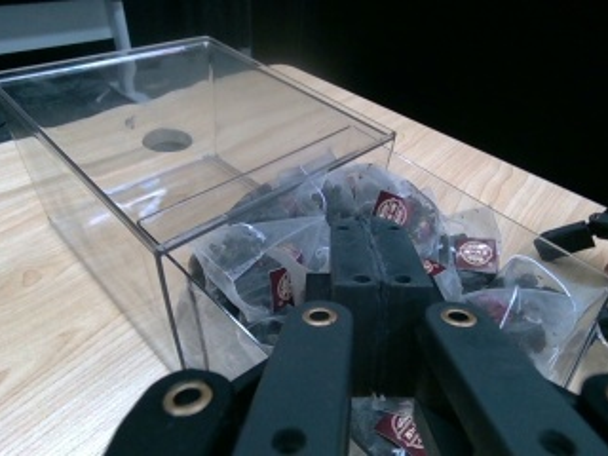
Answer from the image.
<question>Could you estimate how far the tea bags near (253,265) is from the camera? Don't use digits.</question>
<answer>Sixteen centimetres</answer>
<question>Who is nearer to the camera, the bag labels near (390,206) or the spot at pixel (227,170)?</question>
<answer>The bag labels near (390,206)</answer>
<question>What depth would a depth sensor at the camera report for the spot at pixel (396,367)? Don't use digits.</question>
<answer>Eight centimetres</answer>
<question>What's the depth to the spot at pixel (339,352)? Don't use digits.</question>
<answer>Six centimetres</answer>
